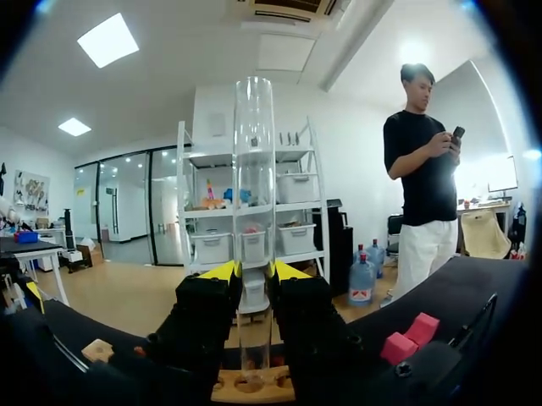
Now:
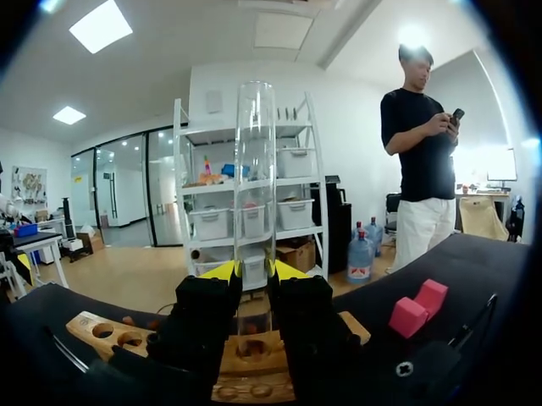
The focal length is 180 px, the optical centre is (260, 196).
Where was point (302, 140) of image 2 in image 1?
[304, 165]
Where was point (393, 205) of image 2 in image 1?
[395, 227]
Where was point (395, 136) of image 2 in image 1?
[398, 160]
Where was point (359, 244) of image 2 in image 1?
[361, 266]
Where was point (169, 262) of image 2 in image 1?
[170, 282]
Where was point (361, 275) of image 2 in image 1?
[362, 297]
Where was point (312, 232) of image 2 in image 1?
[314, 256]
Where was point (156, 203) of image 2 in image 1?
[157, 222]
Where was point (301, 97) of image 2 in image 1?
[303, 121]
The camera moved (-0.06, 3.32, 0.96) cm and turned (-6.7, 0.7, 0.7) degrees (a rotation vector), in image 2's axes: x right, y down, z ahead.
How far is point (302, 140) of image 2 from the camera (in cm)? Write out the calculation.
Match in image 1: (304, 165)
Lens distortion: small
Without the rotation = (304, 165) rotated by (6.7, -0.7, -0.7) degrees = (302, 142)
Disparity in y = 142 - 140 = 2 px, too small to triangulate
Depth ≈ 182.7 cm
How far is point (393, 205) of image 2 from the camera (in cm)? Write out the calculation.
Match in image 1: (395, 227)
Lens distortion: too large to triangulate
Depth ≈ 123.0 cm
